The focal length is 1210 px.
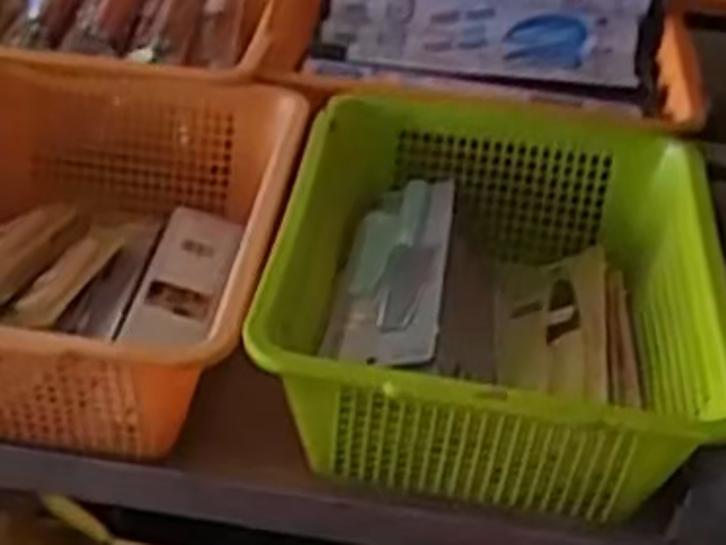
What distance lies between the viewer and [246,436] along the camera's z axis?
879mm

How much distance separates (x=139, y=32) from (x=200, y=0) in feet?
0.36

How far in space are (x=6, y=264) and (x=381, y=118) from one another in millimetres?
322

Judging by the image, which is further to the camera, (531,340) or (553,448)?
(531,340)

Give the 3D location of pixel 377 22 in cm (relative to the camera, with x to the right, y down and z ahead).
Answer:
(1.4, -24.1, 118.1)

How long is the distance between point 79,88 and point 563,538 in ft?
1.74

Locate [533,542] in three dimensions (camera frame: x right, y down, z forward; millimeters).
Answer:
(105, 165, 749)

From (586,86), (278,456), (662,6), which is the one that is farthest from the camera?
(662,6)

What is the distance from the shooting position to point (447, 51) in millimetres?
1153

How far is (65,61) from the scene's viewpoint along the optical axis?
3.204 feet

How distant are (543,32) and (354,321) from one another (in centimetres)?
47.7

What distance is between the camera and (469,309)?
959 millimetres

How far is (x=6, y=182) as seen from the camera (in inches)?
38.74

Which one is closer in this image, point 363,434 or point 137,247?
point 363,434

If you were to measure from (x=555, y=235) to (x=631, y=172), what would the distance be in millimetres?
77

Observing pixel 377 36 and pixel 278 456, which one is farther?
pixel 377 36

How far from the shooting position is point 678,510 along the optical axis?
731 millimetres

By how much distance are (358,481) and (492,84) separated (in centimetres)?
45.0

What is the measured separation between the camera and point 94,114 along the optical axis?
983mm

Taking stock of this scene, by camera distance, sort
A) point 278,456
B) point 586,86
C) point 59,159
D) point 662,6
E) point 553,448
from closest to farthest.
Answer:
1. point 553,448
2. point 278,456
3. point 59,159
4. point 586,86
5. point 662,6

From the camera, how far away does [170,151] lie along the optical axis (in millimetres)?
1025

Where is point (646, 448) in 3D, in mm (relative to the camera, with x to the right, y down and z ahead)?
(157, 98, 684)

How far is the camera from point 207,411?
0.86m
